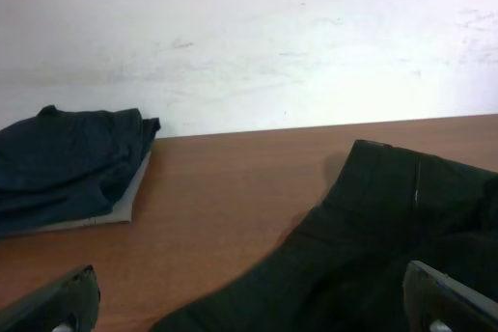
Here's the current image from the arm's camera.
Operator: distance left right from fingers to the black cloth at (x=397, y=235), in centimetres? Roughly is fine. Don't use digits. Don't guess: give 'missing' if it isn't shown.
Robot: Sixteen centimetres right.
